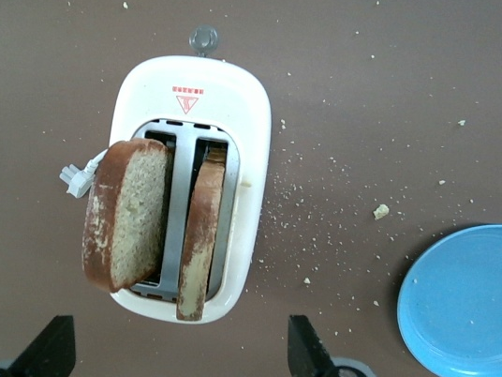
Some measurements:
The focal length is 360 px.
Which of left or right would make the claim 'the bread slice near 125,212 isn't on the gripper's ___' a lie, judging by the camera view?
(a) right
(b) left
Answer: b
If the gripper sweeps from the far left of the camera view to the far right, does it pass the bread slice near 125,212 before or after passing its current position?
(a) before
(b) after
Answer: a
